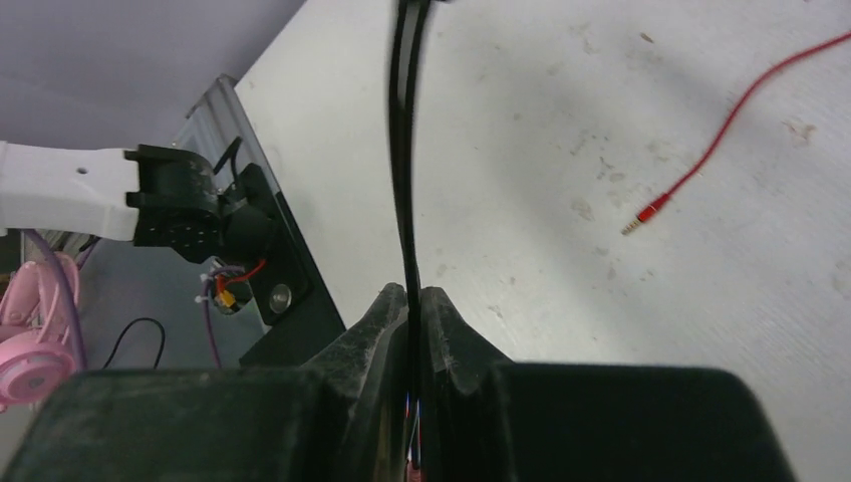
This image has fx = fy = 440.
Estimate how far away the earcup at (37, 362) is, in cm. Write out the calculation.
Real span ≈ 9.4 cm
Edge pixels: (37, 329), (37, 400)
Span in the image = 400 - 329 = 71 px
Distance from the camera = focal length × real span / span in the image = 440 × 9.4 / 71 = 58.3 cm
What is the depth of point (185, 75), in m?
0.601
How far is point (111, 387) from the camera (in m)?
0.032
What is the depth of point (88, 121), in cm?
58.6
